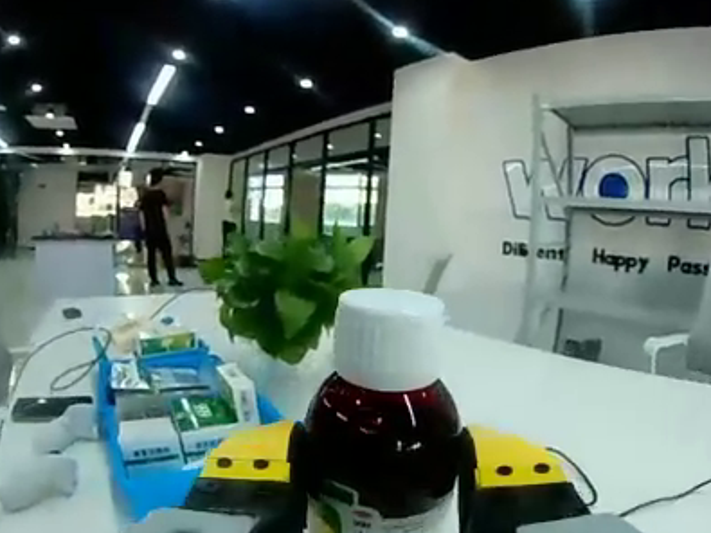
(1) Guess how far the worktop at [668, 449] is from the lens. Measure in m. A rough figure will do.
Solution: Looks like 0.39 m.
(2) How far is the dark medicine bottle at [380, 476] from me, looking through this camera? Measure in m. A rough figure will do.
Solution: About 0.08 m.
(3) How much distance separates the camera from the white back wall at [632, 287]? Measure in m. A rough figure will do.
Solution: Maybe 1.96 m.
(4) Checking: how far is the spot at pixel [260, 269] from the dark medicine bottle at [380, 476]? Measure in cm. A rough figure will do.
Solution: Close to 61 cm.
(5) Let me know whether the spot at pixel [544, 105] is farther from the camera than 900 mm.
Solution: yes
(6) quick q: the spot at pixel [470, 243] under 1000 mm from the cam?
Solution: no
